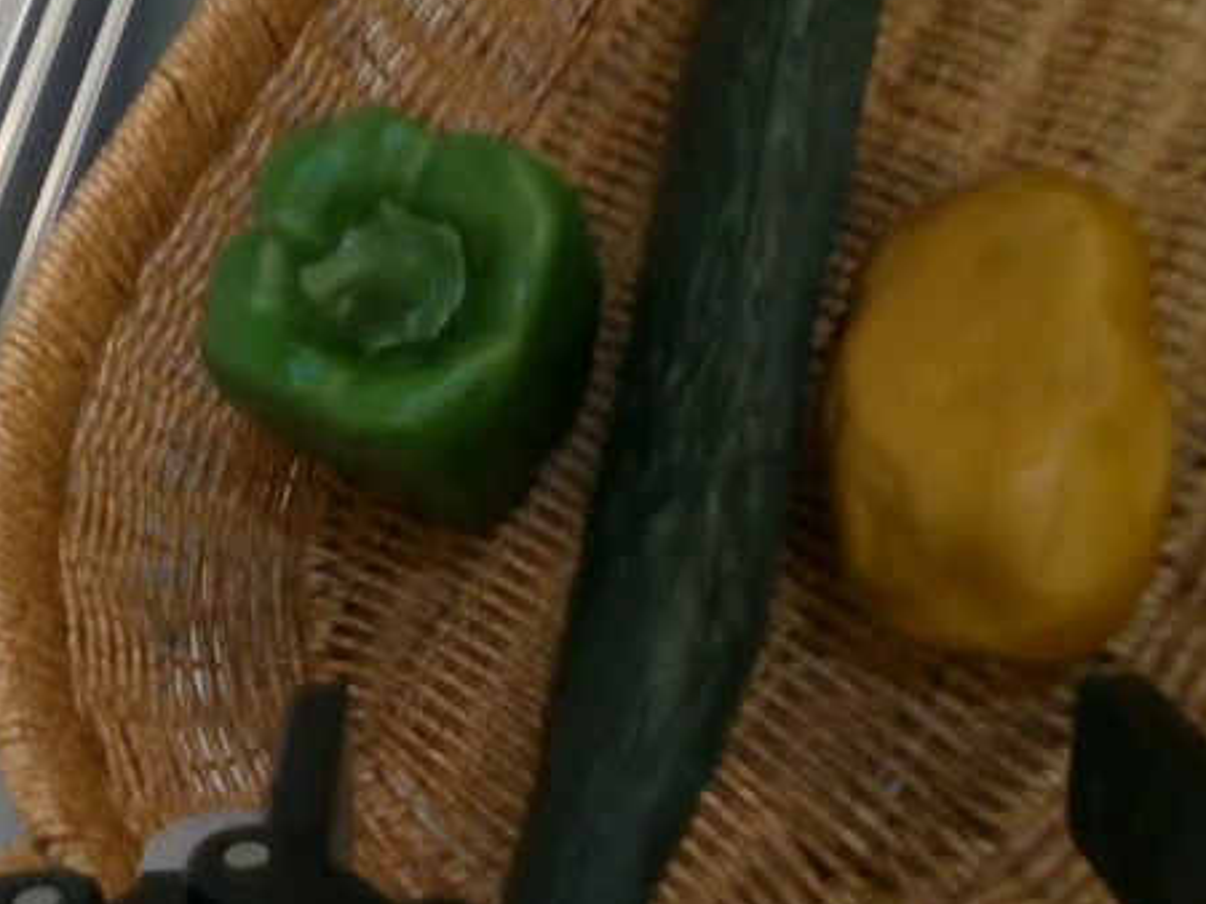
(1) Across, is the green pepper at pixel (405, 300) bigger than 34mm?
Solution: Yes.
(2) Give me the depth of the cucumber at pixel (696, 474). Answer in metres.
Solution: About 0.283m.
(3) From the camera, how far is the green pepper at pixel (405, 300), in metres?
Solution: About 0.299m.
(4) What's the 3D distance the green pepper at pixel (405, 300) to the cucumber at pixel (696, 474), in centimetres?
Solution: ~6.2cm
